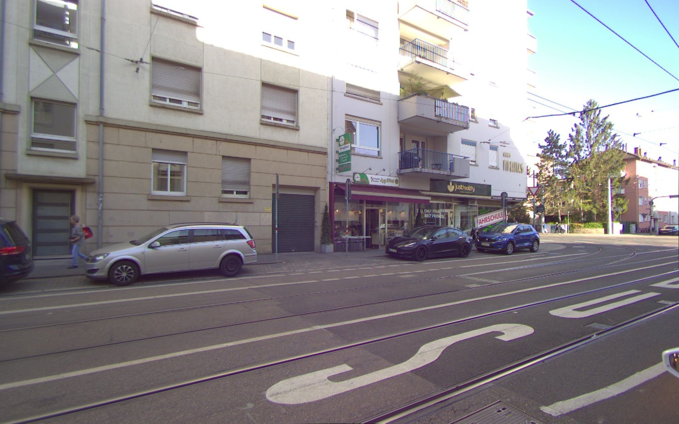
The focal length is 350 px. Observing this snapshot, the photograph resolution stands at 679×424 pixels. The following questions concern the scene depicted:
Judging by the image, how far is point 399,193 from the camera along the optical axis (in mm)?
18113

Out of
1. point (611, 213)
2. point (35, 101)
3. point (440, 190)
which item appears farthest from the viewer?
point (611, 213)

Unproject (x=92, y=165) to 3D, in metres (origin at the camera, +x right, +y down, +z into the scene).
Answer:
(-8.33, -1.58, 11.62)

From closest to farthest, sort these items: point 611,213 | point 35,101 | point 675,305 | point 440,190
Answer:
point 675,305, point 35,101, point 440,190, point 611,213

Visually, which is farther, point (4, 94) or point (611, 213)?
point (611, 213)

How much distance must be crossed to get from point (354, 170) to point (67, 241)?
1186 cm

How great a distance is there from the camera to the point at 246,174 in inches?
579

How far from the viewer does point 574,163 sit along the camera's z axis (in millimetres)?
57462

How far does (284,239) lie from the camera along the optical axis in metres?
15.8

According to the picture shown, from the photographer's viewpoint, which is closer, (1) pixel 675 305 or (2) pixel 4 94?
(1) pixel 675 305

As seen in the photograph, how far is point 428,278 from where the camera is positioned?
8.97 m

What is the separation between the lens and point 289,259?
1318 cm

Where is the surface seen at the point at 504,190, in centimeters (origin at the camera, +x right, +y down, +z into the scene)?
(1164, -166, 2490)

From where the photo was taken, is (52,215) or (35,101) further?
(35,101)

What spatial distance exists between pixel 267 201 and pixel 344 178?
3.47 m

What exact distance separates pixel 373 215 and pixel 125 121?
14.9 metres

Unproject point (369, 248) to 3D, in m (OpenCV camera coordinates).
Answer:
(1.40, 1.64, 17.67)

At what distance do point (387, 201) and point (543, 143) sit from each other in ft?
169

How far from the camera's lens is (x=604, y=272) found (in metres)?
10.0

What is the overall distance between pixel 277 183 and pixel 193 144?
3.69 meters

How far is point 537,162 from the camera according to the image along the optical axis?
192 ft

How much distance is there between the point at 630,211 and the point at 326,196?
6380 cm

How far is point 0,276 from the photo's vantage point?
7.56 m
